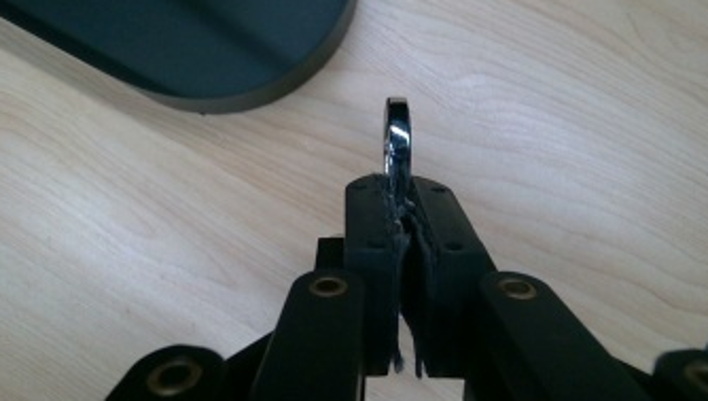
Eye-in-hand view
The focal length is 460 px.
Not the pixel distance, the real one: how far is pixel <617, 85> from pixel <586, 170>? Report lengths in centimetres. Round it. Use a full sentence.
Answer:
The vector from pixel <617, 85> to pixel <586, 170> has a length of 5 cm.
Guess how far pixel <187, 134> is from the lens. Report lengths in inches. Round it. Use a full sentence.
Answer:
Pixel <187, 134> has a depth from the camera of 10 in.
